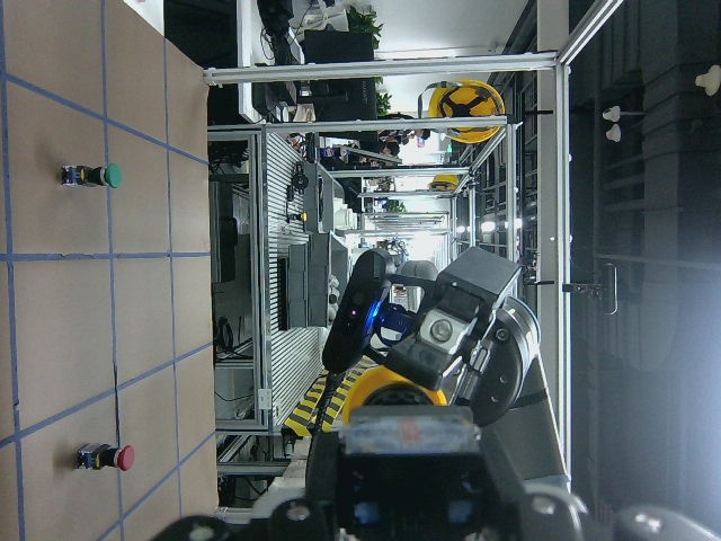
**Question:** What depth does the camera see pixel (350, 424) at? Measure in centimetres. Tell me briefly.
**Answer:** The estimated depth of pixel (350, 424) from the camera is 13.5 cm.

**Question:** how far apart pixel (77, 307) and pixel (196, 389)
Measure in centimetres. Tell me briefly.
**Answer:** Measured point to point, pixel (77, 307) and pixel (196, 389) are 52.9 cm apart.

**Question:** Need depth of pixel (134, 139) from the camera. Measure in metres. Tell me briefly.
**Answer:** From the lens, pixel (134, 139) is about 1.013 m away.

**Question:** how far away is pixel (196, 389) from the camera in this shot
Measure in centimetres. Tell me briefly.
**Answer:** The distance between the lens and pixel (196, 389) is 130.2 cm.

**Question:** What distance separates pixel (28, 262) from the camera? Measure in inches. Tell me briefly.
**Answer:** Pixel (28, 262) is at a depth of 28.4 in.

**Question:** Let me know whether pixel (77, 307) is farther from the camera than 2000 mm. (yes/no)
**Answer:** no

